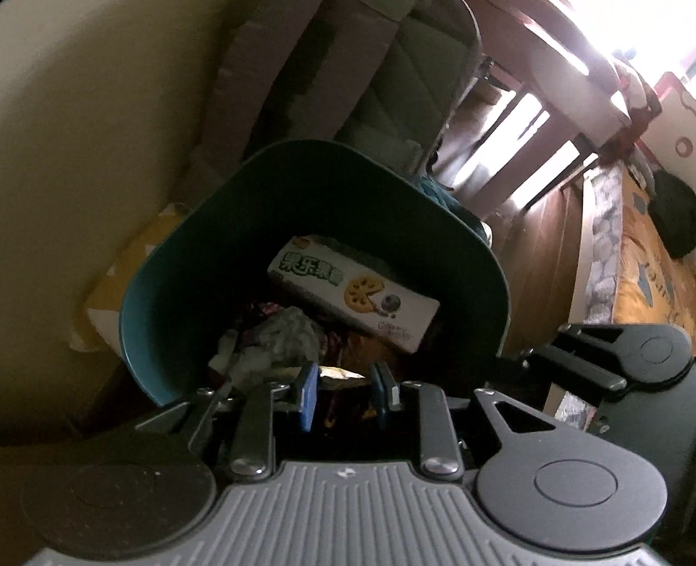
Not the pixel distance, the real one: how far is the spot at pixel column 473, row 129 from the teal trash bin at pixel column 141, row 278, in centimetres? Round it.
~150 centimeters.
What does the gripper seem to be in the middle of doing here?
Putting rubbish in or taking it out
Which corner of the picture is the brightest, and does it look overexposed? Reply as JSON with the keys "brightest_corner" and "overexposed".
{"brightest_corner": "top right", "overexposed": true}
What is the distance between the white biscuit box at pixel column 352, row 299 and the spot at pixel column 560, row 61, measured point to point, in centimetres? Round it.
~50 centimeters.
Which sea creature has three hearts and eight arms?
An octopus
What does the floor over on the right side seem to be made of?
Wood, or something wood-like
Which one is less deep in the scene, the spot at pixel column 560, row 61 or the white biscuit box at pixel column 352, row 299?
The white biscuit box.
